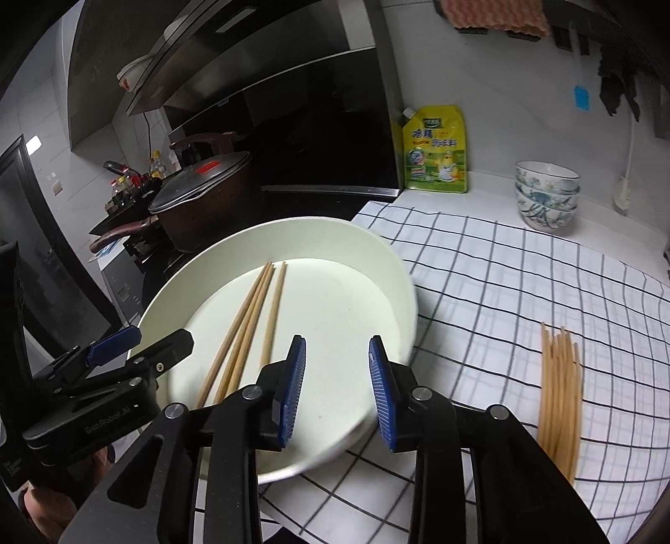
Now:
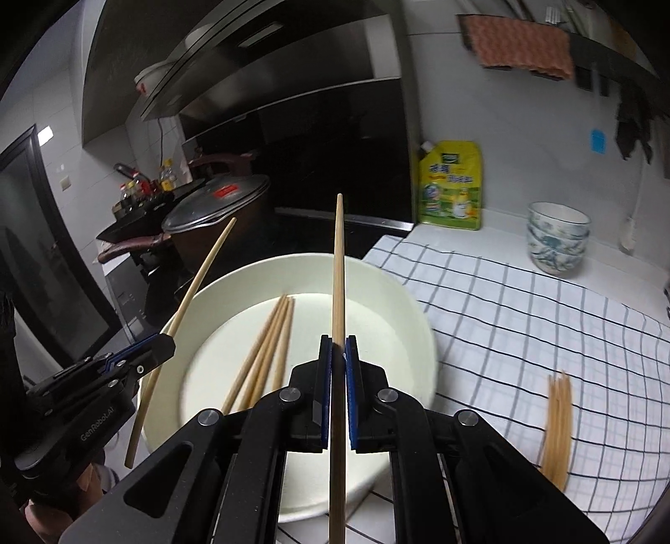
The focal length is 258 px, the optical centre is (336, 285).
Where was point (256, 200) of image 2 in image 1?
[238, 172]
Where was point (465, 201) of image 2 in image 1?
[451, 164]
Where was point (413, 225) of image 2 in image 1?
[399, 191]
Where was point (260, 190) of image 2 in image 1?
[241, 163]
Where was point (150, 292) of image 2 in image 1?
[146, 281]
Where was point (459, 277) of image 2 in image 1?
[447, 236]
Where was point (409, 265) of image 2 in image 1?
[396, 227]
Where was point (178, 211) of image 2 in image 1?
[163, 192]
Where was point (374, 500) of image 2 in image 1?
[364, 466]
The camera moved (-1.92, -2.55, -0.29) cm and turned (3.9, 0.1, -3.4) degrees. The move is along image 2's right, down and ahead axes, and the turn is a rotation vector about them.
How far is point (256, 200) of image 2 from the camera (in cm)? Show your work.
In image 1: (238, 172)
Lens distortion: too large to triangulate
Estimated depth ~ 33.7 cm
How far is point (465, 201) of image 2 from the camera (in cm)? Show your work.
In image 1: (451, 164)
Lens distortion: too large to triangulate
Estimated depth ~ 43.3 cm
